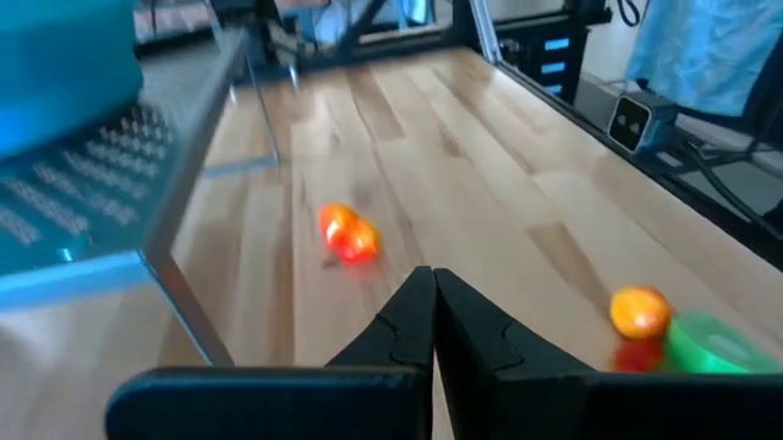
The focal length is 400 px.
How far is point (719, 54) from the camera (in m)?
2.284
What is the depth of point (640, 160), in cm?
37.6
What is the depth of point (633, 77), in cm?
295.2
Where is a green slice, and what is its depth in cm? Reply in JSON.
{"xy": [707, 348], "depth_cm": 19.1}
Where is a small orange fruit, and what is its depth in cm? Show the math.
Pixel: (640, 311)
Opposite edges: (641, 286), (641, 337)
Apparent span = 337 − 286 = 51 px
Actual span ≈ 2.9 cm
Depth = focal length × actual span / apparent span = 400 × 2.9 / 51 = 22.7 cm
